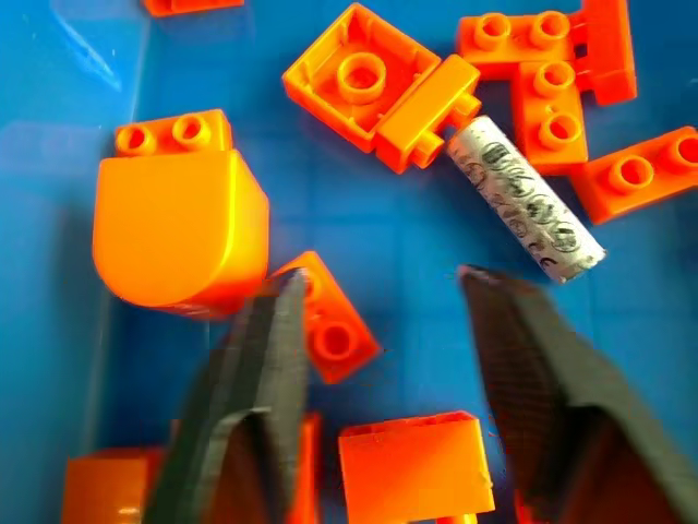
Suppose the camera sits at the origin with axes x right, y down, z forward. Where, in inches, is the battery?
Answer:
(1.9, -0.5, 4.2)
